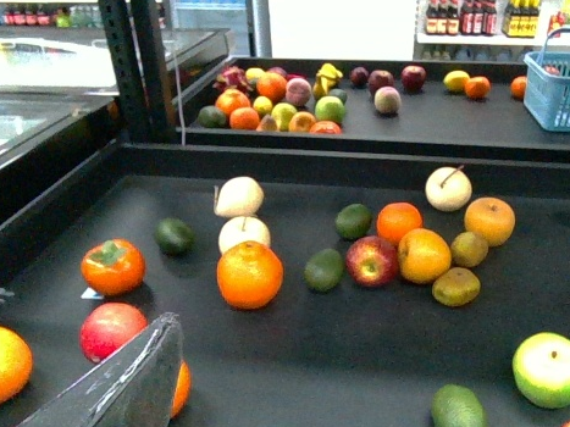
In this image, which is closer: the shelf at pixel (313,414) or the lemon? Reply in plain English.
Answer:
It looks like the shelf is nearer.
How far should the jaws open to grab the red apple, in millimeters? Reply in plain English.
Answer:
It measures about 81 mm.
Camera distance of the red apple, in millimeters? Reply in plain English.
Answer:
758 mm.
dist the lemon at pixel (424,255) to the red apple at pixel (371,260), in millimeters? Reply in plain English.
Answer:
About 81 mm, straight-line.
